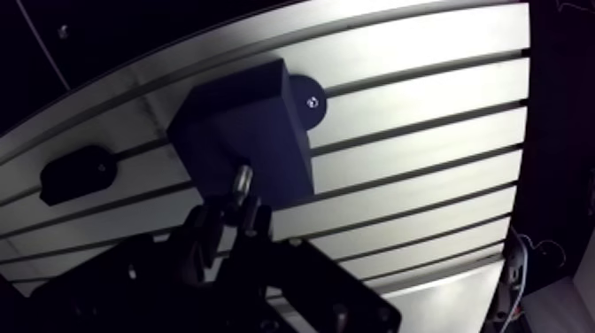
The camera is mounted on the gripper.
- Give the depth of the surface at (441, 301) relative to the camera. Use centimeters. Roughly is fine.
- 43 cm
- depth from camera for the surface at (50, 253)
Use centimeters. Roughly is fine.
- 38 cm
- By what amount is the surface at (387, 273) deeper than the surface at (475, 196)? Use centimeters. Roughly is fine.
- 7 cm
